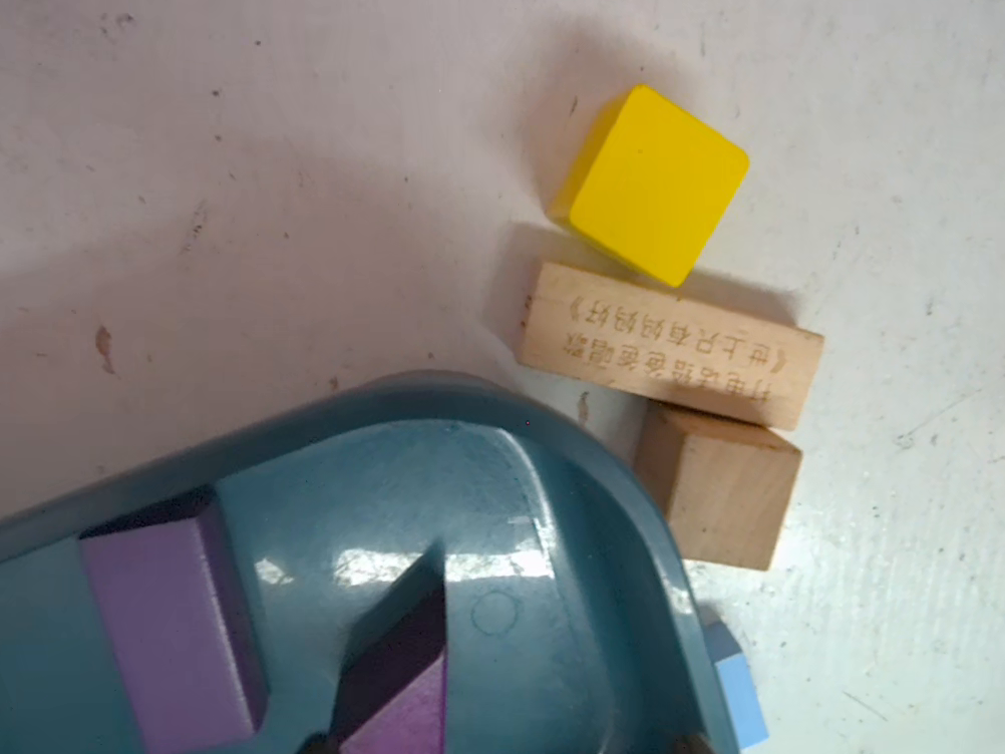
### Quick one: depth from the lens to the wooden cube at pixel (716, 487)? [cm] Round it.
16 cm

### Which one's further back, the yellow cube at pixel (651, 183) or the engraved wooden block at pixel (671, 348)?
the engraved wooden block

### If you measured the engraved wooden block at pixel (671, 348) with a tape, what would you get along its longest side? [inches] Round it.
3 in

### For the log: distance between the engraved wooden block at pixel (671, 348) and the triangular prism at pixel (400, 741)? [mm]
113 mm

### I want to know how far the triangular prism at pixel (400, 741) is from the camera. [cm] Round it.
17 cm

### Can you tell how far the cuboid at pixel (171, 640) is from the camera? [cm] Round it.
17 cm

